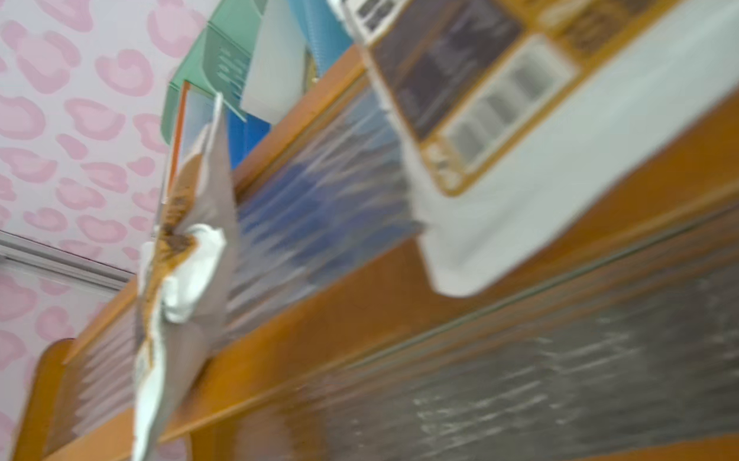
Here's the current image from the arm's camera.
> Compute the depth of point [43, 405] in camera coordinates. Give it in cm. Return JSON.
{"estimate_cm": 26.0}
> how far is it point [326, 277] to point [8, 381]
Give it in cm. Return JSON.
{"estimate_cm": 67.2}
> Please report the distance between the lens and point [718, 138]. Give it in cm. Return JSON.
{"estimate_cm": 6.7}
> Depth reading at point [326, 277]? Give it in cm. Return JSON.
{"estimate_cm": 11.9}
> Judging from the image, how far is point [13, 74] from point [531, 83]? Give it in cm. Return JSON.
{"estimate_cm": 54.2}
